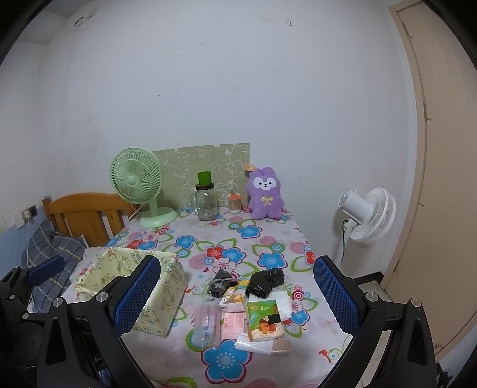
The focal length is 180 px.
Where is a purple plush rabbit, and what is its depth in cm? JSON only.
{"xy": [264, 184], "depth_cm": 71.7}
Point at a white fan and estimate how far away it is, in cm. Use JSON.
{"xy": [371, 213], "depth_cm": 63.5}
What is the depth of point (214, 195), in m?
0.711
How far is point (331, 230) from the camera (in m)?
0.900
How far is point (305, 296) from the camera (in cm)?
34.0
